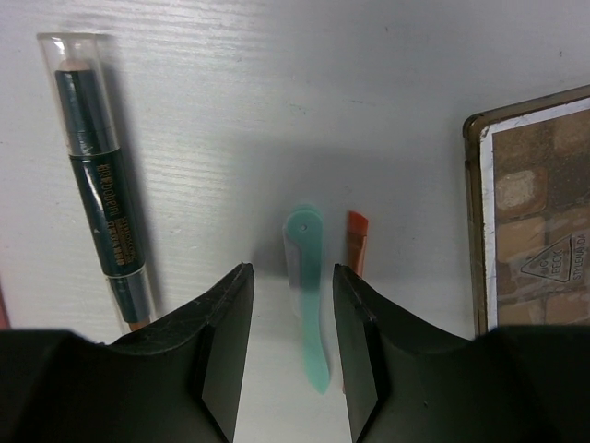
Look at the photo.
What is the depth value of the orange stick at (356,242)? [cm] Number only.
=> 15.2
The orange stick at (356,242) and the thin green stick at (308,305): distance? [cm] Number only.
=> 3.9
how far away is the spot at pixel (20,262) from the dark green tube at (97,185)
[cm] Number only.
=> 6.7
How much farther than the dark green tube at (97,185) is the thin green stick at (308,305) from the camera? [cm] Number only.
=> 4.1
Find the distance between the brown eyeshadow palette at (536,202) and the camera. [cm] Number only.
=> 13.7
